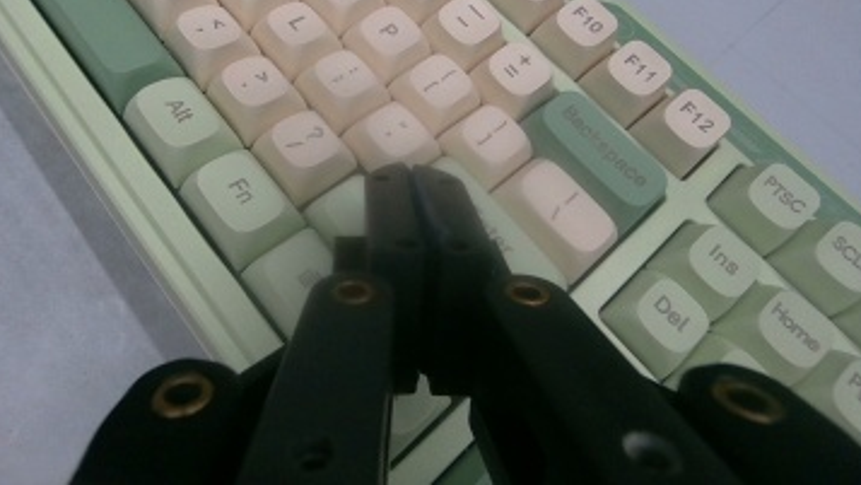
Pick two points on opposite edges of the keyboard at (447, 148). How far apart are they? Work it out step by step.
Physical size ≈ 21.0 cm
Edge pixels: (32, 92), (850, 203)
Apparent size = √((850 - 32)² + (203 - 92)²) = 825 px
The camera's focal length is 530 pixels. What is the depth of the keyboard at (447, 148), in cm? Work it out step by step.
Distance from the camera = focal length × physical size / apparent size = 530 × 21.0 / 825 = 13.5 cm
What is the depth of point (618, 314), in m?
0.114
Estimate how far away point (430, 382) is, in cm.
8.1
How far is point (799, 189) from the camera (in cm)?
12.5
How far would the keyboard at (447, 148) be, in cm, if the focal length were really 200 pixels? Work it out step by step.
Distance from the camera = focal length × physical size / apparent size = 200 × 21.0 / 825 = 5.1 cm
